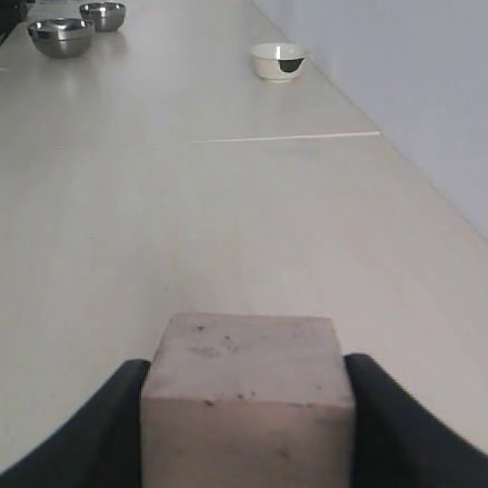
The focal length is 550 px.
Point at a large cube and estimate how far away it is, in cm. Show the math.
Position in the image: (249, 406)
Edge pixels: (141, 423), (352, 423)
Apparent span = 352 - 141 = 211 px
Real span ≈ 3.8 cm
Distance = focal length · real span / apparent span = 550 · 3.8 / 211 = 9.9 cm
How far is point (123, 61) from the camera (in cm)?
116.3
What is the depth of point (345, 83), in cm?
99.7
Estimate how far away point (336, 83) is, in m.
1.041
